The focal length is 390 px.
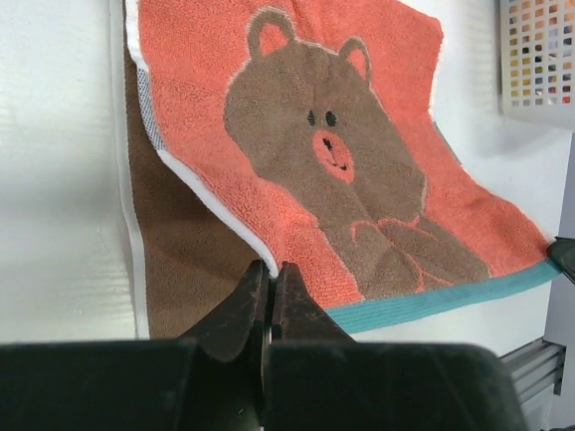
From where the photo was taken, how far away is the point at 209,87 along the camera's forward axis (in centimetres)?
22.4

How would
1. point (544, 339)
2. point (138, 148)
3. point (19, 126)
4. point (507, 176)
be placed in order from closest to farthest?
1. point (19, 126)
2. point (138, 148)
3. point (507, 176)
4. point (544, 339)

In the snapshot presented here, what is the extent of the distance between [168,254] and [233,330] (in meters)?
0.151

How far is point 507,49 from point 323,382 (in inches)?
19.20

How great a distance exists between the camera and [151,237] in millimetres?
217

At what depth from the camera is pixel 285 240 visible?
0.549ft

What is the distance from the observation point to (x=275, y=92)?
0.250 m

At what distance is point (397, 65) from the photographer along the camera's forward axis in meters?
0.311

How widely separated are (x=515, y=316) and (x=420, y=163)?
1.246ft

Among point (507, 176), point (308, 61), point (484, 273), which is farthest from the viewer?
point (507, 176)

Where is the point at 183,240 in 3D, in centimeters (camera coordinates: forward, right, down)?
(22.6, -6.0, 1.4)

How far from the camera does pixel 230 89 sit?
0.232 m

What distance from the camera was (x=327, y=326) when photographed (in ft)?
0.275

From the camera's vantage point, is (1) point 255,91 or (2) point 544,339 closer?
(1) point 255,91

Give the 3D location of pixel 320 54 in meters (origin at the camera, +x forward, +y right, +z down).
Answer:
(0.271, 0.023, -0.111)

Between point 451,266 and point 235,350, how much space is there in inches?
7.76

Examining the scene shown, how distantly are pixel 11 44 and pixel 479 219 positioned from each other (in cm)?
29.0

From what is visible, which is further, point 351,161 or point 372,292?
point 351,161

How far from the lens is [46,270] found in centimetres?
19.0

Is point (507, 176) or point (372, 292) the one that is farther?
point (507, 176)

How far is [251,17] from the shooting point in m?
0.237

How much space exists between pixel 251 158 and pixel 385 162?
11.2 centimetres

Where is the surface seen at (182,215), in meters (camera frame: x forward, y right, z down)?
(0.225, -0.060, 0.000)
